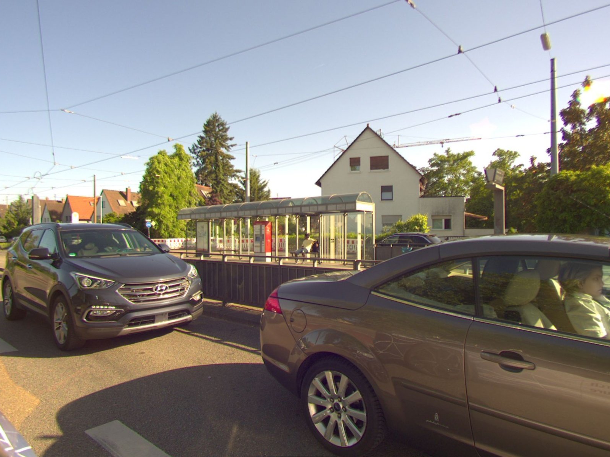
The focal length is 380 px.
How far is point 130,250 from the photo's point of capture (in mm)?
6815

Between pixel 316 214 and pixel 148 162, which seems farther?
pixel 148 162

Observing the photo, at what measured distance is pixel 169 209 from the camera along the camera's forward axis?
45.6m

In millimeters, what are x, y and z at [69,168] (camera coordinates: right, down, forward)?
(-12973, -3232, 20580)

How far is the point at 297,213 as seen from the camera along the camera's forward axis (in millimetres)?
16593

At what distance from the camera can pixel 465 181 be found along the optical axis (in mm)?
57481

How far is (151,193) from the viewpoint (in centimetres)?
4448

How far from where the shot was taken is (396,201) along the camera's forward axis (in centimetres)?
3577

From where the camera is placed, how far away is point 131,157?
119ft

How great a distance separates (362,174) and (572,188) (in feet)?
62.7

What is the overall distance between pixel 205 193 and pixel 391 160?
4042cm

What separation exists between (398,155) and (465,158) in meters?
22.9

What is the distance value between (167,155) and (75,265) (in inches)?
1878

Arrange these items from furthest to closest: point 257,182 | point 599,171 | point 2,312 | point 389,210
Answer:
point 257,182 → point 389,210 → point 599,171 → point 2,312

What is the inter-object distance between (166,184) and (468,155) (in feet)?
132

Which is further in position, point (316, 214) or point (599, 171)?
point (599, 171)

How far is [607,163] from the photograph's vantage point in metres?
18.7

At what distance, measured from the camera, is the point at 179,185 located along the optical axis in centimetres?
4719

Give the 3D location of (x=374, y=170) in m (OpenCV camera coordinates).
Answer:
(6.60, -5.41, 36.48)

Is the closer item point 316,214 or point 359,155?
point 316,214

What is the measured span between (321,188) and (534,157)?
18.1m

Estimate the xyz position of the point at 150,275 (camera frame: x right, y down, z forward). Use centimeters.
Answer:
(-204, 60, 495)

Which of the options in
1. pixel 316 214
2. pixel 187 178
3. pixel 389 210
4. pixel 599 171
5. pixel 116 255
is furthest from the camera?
pixel 187 178
